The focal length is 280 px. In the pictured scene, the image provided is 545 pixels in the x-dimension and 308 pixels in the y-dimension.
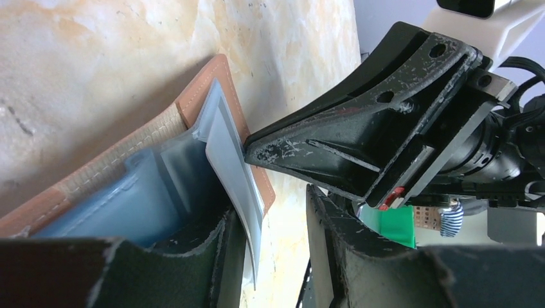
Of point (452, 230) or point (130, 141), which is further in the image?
point (452, 230)

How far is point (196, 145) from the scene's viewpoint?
0.11m

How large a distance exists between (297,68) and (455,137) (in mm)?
140

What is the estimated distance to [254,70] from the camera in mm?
177

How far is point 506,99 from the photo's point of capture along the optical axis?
0.434 ft

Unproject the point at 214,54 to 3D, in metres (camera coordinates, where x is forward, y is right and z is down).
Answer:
(0.143, -0.032, -0.052)

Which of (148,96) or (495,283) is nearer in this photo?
(495,283)

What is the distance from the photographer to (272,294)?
202 mm

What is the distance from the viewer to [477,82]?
13.8cm

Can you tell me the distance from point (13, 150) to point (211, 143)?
2.29 inches

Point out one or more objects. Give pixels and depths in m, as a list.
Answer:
- thin grey-silver rectangular credit card [233, 169]: 0.130 m

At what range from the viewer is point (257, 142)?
150 millimetres

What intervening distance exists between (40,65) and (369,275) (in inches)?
3.82

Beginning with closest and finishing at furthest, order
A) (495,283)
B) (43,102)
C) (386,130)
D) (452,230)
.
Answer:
1. (495,283)
2. (43,102)
3. (386,130)
4. (452,230)

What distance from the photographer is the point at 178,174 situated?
0.333 feet

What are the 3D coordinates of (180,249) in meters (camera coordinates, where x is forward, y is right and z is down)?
(0.067, -0.023, 0.023)

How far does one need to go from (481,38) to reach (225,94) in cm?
14.1

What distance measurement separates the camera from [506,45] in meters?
0.14
